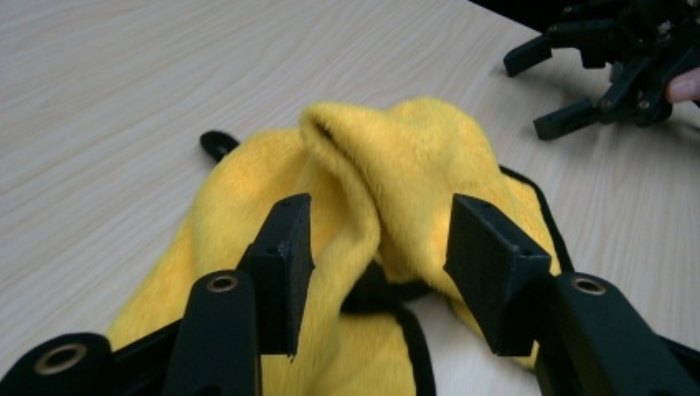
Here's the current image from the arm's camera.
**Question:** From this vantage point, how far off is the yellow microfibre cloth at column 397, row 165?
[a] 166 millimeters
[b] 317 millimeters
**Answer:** a

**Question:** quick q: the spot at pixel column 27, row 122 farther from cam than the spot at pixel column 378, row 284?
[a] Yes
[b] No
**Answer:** a

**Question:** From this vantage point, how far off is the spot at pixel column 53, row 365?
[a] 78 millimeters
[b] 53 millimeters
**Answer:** b

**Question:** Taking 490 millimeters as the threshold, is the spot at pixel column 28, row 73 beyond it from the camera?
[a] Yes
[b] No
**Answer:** b

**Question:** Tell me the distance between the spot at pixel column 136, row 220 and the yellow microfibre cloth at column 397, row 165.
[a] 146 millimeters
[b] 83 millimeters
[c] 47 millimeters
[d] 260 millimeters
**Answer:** a

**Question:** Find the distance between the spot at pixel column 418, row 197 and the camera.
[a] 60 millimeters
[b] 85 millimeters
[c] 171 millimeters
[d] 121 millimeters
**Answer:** c

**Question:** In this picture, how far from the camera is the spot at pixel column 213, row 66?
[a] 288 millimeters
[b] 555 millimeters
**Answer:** a

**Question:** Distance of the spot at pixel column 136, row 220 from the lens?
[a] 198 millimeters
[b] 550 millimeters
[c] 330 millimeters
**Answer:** a

